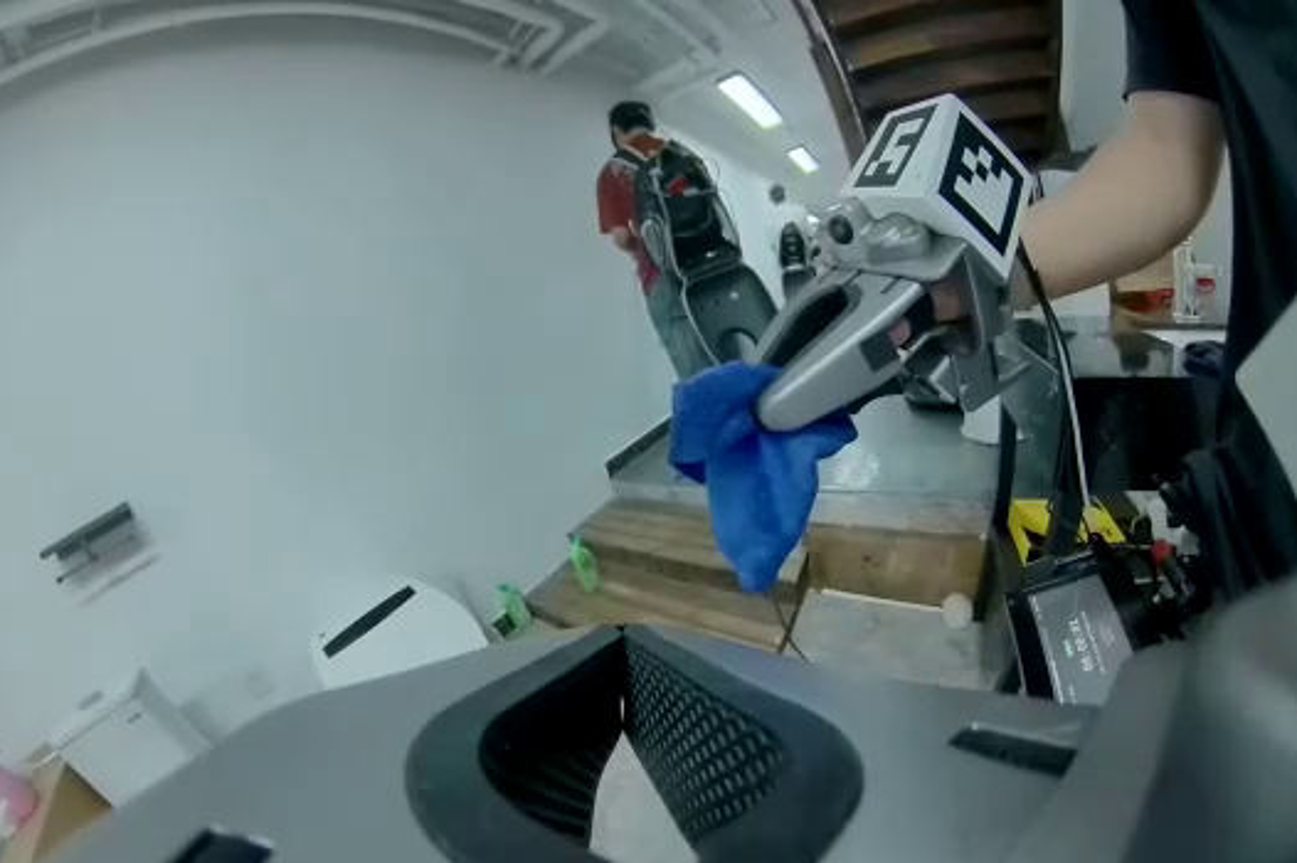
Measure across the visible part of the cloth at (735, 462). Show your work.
Physical size: about 9.2 cm
Edge pixels: (671, 424), (812, 509)
Size in pixels = sqrt((812 - 671)^2 + (509 - 424)^2) = 165 px
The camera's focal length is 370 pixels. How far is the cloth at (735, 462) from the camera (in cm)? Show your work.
Distance from the camera = focal length * physical size / size in pixels = 370 * 9.2 / 165 = 20.6 cm
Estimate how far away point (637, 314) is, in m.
2.170
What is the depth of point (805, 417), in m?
0.183
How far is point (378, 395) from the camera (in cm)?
112.8
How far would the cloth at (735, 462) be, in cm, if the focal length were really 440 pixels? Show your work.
Distance from the camera = focal length * physical size / size in pixels = 440 * 9.2 / 165 = 24.5 cm
